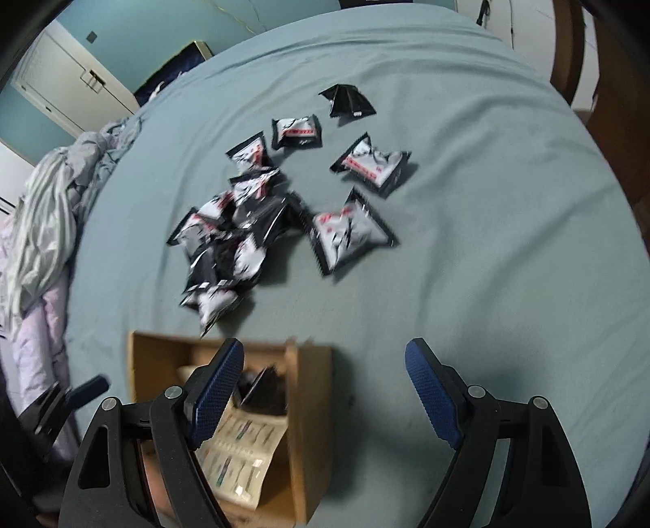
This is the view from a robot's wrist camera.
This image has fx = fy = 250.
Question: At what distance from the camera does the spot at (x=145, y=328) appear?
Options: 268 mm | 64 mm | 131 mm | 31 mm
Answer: 268 mm

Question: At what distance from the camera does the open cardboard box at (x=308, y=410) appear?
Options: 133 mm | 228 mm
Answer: 133 mm

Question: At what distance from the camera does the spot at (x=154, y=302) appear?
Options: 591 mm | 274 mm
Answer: 274 mm

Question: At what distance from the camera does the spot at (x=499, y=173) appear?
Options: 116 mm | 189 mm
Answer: 189 mm

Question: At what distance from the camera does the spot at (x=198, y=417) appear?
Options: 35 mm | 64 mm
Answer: 64 mm

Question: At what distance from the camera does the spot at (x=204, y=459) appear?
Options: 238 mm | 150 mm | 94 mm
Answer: 150 mm

